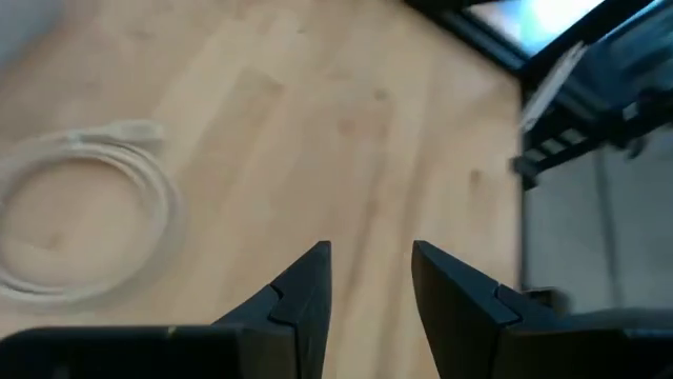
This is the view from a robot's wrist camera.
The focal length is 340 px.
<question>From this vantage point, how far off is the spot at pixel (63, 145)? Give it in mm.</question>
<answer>279mm.</answer>
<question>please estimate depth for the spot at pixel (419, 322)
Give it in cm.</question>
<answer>36.1cm.</answer>
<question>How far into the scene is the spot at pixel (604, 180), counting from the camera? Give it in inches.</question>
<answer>94.1in.</answer>
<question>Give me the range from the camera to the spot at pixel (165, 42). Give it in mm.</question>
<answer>352mm.</answer>
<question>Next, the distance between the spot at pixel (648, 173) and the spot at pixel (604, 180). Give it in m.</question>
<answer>0.678m.</answer>
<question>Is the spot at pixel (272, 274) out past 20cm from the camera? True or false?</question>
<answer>True.</answer>
